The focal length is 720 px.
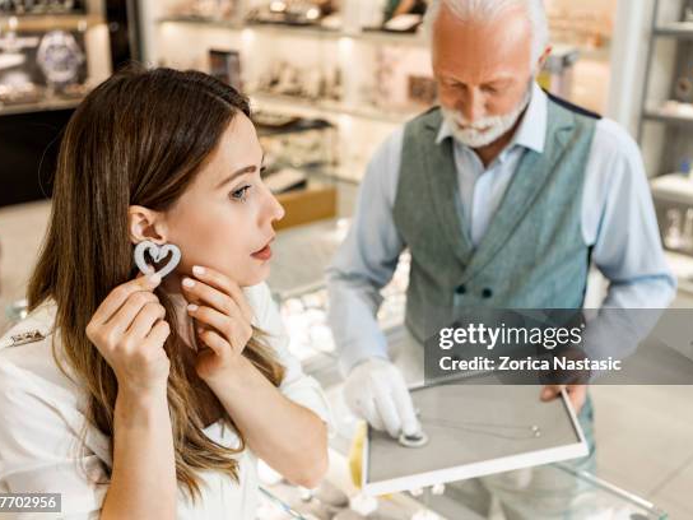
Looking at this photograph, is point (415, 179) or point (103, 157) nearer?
point (103, 157)

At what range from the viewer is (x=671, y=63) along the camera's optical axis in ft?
12.9

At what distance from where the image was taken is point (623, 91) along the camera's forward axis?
3.74 m

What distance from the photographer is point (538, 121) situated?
1556mm

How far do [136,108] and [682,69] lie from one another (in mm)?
3830

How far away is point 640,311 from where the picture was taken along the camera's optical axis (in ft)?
5.06

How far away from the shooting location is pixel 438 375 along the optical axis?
1.41 metres

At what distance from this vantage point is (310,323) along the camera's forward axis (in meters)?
2.12

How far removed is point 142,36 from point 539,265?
606cm

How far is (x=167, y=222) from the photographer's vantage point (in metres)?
0.88

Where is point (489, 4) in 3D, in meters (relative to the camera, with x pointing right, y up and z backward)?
(0.28, 0.49, -1.37)

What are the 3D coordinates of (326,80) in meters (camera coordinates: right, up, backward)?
(-0.17, 1.52, -6.09)

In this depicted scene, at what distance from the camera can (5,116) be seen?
593cm

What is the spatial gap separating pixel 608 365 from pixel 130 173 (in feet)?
3.10

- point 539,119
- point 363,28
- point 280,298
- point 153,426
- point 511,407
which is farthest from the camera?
point 363,28

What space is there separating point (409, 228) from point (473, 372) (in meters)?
0.45

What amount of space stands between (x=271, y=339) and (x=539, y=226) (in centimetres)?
68

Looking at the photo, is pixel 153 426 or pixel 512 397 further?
pixel 512 397

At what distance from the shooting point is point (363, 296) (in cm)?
172

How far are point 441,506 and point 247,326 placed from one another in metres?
0.59

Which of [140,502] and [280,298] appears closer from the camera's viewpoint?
[140,502]

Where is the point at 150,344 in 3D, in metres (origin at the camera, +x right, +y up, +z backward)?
(-0.21, -0.09, -0.77)

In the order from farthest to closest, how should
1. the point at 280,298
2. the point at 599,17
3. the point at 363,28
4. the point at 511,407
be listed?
the point at 363,28, the point at 599,17, the point at 280,298, the point at 511,407
